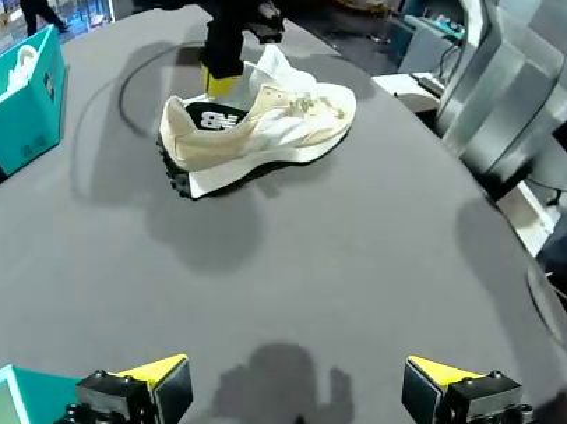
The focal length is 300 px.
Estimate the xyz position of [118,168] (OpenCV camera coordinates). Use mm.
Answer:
(-239, -71, 378)

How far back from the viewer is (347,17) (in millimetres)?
2736

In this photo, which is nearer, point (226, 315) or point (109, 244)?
point (226, 315)

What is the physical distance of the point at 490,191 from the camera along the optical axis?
0.785m

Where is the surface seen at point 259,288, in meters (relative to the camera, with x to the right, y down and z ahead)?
(-0.026, 0.079, 0.304)

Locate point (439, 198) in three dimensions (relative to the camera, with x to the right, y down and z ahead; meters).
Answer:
(0.231, -0.026, 0.400)

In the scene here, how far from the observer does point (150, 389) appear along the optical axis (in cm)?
6.6

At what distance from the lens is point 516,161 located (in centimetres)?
65.5

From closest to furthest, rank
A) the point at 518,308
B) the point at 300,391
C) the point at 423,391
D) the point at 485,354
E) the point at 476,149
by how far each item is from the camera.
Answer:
1. the point at 423,391
2. the point at 300,391
3. the point at 485,354
4. the point at 518,308
5. the point at 476,149

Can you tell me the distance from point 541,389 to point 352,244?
365 mm

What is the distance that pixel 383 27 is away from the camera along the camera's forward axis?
2.684m

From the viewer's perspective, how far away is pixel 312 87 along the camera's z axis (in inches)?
14.17

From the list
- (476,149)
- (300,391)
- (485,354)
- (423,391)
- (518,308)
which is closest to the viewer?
(423,391)

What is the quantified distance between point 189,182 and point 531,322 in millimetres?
517

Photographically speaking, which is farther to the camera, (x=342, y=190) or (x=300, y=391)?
(x=342, y=190)

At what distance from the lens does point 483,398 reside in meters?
0.053

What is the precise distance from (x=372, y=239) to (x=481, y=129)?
565 millimetres

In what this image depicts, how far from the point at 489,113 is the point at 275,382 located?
758 mm

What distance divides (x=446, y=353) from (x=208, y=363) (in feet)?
0.868

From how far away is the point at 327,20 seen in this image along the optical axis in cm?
259.1

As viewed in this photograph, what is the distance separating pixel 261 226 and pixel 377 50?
8.616 feet

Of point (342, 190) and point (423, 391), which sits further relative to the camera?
point (342, 190)

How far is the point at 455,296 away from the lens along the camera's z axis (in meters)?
0.315
